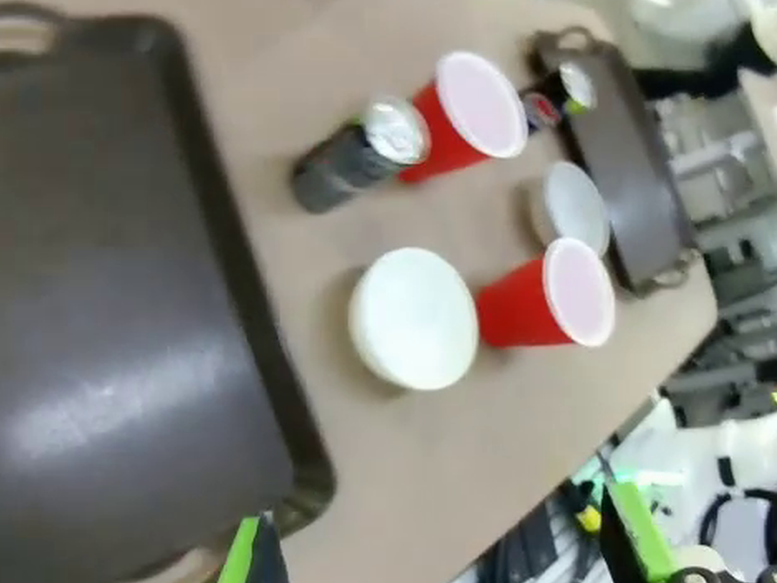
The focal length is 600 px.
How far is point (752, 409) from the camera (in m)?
2.55
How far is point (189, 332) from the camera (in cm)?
41.7
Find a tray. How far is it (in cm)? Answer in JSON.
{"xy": [86, 368], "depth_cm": 35.7}
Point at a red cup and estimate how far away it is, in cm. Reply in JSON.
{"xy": [472, 111], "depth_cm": 49.6}
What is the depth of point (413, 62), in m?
0.63
